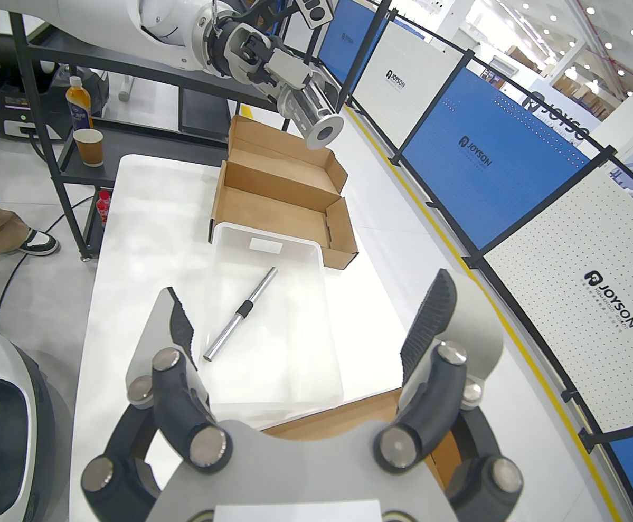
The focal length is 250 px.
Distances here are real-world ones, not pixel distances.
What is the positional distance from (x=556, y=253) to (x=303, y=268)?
181.2cm

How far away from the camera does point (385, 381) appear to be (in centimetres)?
47.1

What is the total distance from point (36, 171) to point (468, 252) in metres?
2.784

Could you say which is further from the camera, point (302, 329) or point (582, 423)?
point (582, 423)

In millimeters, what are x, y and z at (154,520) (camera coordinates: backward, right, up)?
(-46, -32, -51)

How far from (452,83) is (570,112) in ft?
4.567

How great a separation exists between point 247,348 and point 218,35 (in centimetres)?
42.6

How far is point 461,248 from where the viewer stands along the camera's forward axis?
2049 millimetres

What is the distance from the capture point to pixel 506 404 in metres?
1.272

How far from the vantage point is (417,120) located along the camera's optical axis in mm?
2296

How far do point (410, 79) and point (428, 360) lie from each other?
2.981 meters

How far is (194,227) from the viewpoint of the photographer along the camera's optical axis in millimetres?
496

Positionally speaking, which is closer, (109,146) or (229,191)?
(229,191)

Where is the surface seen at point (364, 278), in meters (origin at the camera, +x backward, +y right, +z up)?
(-0.607, 0.111, -0.046)

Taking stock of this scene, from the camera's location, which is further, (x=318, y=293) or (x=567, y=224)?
(x=567, y=224)

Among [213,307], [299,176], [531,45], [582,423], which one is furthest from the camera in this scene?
[531,45]

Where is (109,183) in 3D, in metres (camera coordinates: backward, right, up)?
(-0.708, -0.607, 0.223)

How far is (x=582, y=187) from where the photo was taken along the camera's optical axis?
4.560ft

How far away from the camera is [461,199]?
6.592 ft

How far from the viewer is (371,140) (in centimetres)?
271.7

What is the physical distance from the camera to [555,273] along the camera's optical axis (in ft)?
4.972

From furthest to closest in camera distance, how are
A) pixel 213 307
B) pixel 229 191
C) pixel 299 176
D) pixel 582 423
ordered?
pixel 582 423 → pixel 299 176 → pixel 229 191 → pixel 213 307

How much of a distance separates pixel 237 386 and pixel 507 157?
217.3cm
